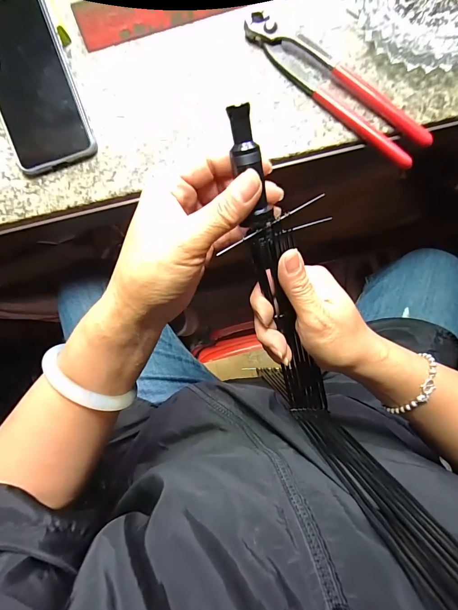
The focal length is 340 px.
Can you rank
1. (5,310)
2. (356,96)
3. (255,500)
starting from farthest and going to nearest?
(5,310) → (356,96) → (255,500)

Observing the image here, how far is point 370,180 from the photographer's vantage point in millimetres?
982

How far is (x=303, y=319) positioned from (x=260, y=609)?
158 mm

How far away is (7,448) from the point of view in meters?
0.234

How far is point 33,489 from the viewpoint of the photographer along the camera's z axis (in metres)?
0.228

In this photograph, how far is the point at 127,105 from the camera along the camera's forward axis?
0.324 meters

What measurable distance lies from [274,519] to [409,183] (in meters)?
1.021

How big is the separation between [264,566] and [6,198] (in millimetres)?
364

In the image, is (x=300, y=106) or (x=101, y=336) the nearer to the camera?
(x=101, y=336)

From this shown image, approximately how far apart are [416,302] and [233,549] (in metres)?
0.407

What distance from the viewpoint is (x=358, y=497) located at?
0.212 metres

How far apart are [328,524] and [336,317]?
0.126m

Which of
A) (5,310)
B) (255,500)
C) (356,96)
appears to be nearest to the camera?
(255,500)

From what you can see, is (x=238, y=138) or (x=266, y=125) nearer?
(x=238, y=138)

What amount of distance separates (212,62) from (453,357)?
461 mm

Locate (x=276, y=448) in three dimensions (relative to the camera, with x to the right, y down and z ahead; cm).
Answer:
(3.9, 11.6, 27.2)

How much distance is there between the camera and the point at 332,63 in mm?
304

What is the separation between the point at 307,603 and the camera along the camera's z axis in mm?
148

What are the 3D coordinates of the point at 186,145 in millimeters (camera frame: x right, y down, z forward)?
(-40, -150, 317)

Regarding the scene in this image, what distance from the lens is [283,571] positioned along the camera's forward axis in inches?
6.29

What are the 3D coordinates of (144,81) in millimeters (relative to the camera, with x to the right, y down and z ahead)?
(-82, -217, 327)

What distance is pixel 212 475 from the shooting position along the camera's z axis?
0.226m

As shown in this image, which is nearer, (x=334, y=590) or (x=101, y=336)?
(x=334, y=590)
